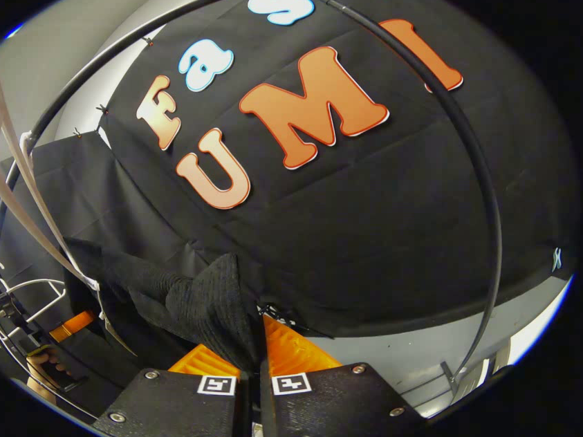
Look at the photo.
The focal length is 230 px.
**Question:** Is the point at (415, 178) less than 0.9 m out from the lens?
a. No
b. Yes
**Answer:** b

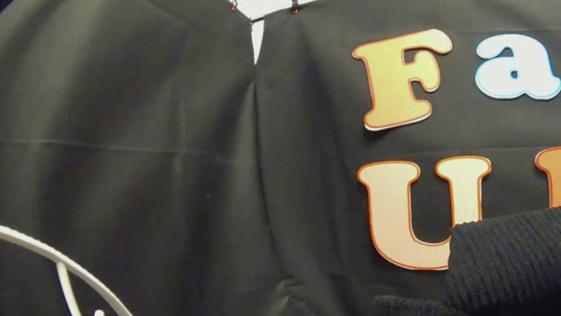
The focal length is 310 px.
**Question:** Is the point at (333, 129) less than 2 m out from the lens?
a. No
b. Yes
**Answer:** b

